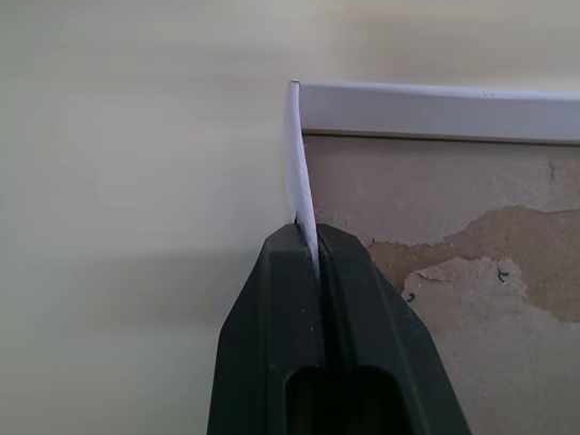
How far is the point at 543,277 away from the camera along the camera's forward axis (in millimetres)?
114

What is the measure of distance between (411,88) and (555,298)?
67 mm

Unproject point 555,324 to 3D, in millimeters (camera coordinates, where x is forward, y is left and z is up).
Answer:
(110, -67, -27)

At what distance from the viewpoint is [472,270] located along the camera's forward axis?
108 mm

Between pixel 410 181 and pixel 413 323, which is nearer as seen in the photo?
pixel 413 323

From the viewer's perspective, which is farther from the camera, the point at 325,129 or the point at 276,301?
the point at 325,129

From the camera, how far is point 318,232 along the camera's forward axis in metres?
0.082

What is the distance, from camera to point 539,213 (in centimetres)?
12.2

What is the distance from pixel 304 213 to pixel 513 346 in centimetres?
6.3

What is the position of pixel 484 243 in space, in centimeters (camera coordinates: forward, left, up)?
(11.2, -5.1, -0.7)

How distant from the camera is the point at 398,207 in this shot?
0.369ft

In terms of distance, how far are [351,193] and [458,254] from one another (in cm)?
3.1

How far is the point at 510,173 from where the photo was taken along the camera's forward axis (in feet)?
0.409

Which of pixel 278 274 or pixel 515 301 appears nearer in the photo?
pixel 278 274

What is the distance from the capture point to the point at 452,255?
0.108m

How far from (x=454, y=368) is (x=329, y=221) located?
0.045 meters

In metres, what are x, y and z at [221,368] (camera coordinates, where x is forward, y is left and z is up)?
(0.061, 0.010, -0.022)

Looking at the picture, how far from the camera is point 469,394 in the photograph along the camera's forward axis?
0.098 m

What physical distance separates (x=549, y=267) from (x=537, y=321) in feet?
0.052

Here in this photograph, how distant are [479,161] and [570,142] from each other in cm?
3.1

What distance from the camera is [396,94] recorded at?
0.112 metres
